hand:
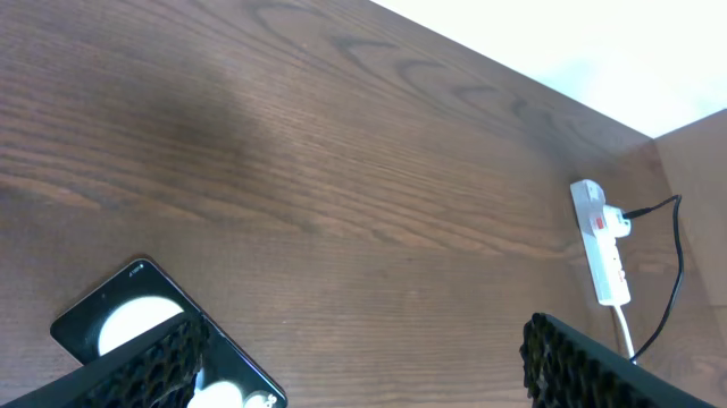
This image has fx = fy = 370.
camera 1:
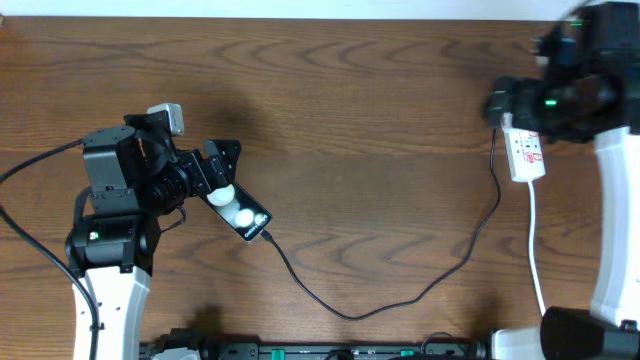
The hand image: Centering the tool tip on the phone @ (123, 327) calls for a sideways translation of 168mm left.
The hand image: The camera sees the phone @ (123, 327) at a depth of 254mm.
